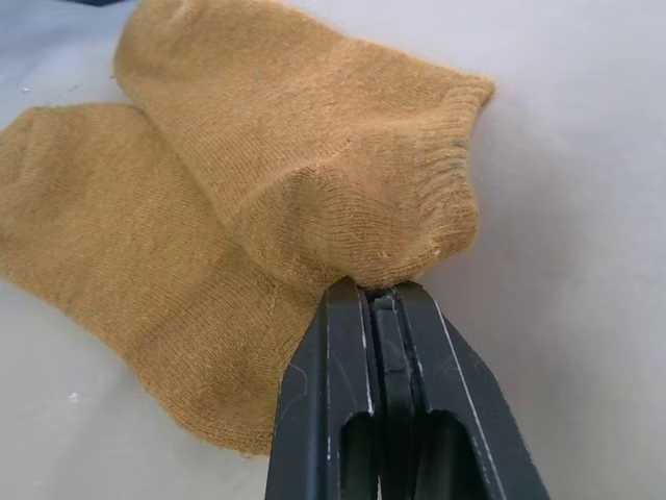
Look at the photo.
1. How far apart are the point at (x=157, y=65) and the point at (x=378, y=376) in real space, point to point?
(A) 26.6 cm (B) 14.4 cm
B
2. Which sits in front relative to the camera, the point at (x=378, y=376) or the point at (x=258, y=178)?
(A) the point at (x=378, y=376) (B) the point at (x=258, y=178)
A
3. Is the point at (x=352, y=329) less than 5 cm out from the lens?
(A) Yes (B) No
B
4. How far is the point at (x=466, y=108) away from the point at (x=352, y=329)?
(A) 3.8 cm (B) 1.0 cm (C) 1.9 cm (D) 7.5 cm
D
